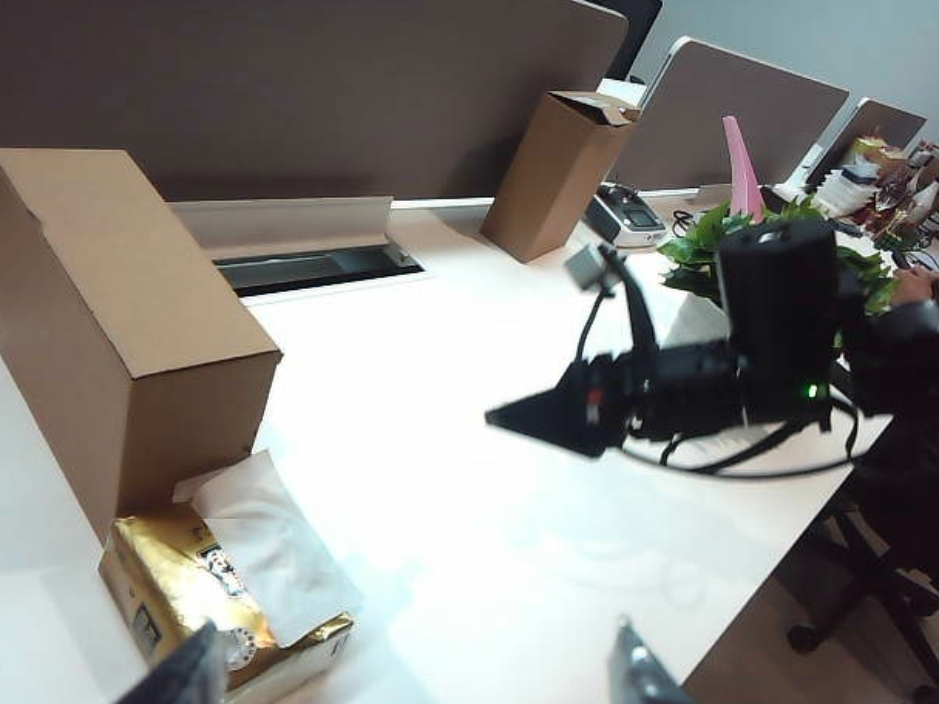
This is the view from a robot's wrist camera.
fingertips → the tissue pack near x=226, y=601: 370 millimeters
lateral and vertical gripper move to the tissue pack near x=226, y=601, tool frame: 147 millimeters to the left / 246 millimeters down
